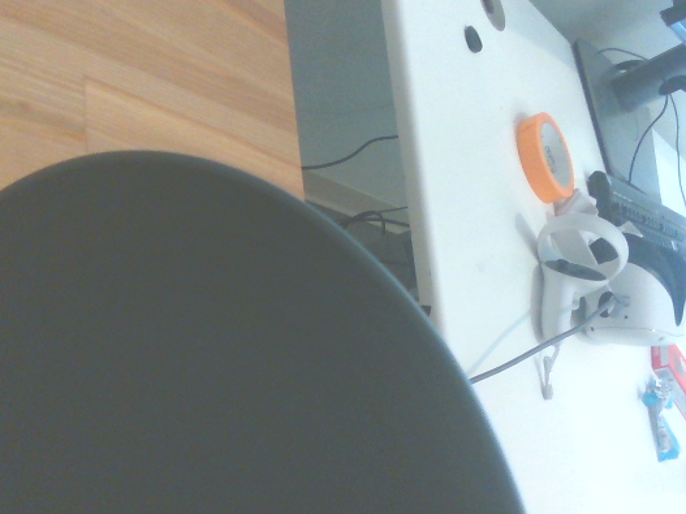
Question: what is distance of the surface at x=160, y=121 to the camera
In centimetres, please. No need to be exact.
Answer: 48 cm.

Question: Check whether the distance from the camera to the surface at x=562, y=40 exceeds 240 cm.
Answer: No.

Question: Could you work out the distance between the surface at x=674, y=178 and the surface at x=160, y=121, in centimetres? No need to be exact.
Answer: 141 cm.

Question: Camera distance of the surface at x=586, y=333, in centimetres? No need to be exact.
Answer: 93 cm.

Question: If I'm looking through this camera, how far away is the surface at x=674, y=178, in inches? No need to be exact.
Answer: 64 in.

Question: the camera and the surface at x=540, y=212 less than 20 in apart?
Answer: No.

